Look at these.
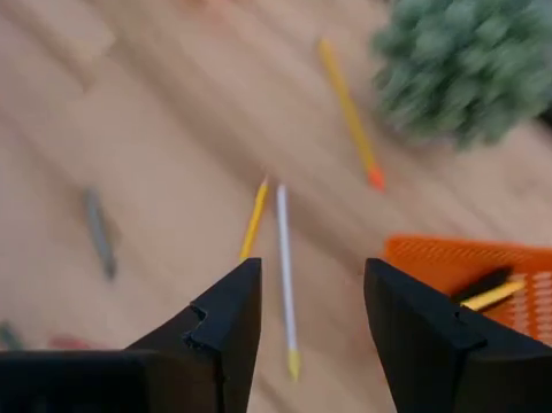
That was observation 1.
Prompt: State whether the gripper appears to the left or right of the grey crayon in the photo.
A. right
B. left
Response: A

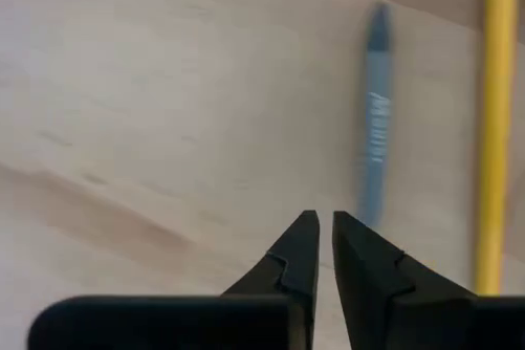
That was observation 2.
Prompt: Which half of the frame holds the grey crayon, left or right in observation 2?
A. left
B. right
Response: B

